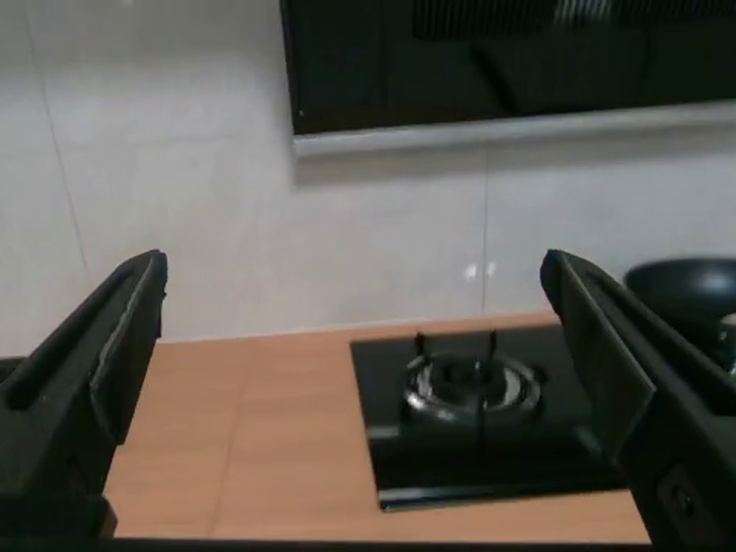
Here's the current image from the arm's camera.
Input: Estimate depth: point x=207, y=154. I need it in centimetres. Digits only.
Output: 86.4
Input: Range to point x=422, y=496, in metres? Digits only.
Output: 0.565
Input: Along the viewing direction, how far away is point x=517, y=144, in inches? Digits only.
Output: 36.5
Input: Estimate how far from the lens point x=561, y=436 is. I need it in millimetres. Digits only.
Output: 656
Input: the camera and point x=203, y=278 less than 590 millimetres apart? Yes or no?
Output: no
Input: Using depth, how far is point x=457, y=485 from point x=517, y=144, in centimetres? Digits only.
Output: 61.1
